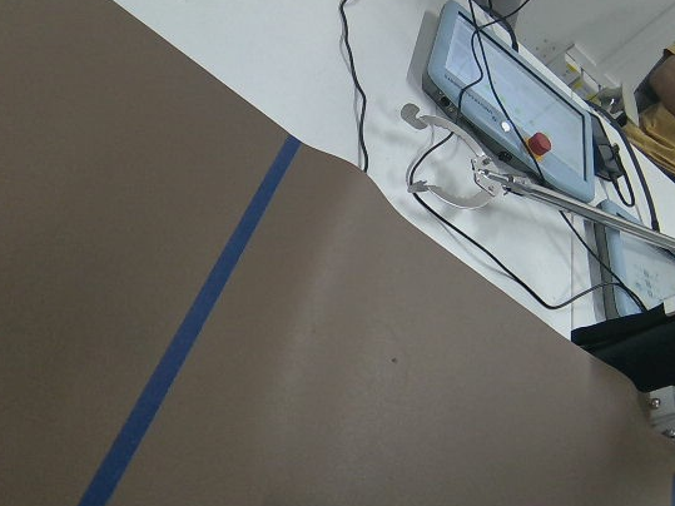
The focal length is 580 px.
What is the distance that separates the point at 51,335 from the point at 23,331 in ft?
0.04

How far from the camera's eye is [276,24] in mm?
645

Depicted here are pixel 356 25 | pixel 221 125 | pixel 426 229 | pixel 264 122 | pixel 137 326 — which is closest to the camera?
pixel 137 326

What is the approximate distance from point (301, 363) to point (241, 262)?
0.07 m

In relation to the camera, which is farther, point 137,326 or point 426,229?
point 426,229

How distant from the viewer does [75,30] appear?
344mm

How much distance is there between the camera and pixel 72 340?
0.26 meters

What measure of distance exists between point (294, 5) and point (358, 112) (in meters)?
0.15

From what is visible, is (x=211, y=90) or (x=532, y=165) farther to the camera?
(x=532, y=165)

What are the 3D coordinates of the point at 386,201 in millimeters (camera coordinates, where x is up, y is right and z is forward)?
(38, 36, 426)

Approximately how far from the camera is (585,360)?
0.47 meters

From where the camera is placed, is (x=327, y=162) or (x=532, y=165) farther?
(x=532, y=165)

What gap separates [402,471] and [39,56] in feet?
1.01

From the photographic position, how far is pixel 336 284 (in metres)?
0.36

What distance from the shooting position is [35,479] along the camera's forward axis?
0.741ft

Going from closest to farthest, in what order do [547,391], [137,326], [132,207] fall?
1. [137,326]
2. [132,207]
3. [547,391]

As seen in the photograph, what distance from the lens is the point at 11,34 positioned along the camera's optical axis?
1.042 feet

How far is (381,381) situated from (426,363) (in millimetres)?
42

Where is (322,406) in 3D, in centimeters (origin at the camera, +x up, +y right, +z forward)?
(-8.4, -0.8, 31.6)

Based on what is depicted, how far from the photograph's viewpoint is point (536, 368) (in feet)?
1.43

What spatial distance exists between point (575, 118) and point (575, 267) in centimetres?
28.0

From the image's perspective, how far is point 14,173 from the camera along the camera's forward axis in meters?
0.28

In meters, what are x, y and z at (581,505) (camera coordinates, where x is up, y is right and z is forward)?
(-0.171, 0.166, 0.394)
